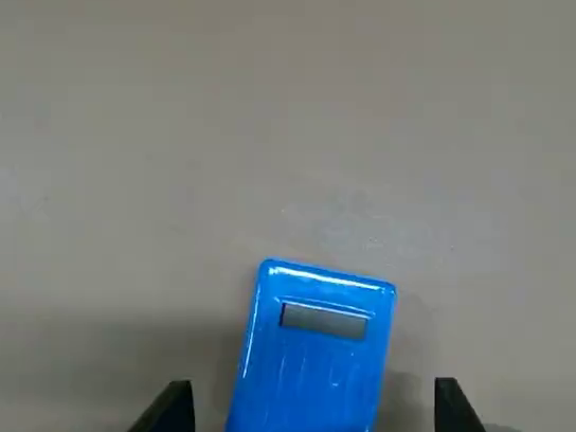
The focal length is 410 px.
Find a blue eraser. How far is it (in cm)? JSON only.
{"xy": [300, 425], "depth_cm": 13.8}
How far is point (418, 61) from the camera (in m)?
0.194
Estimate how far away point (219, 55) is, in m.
0.187
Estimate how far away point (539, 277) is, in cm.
18.5
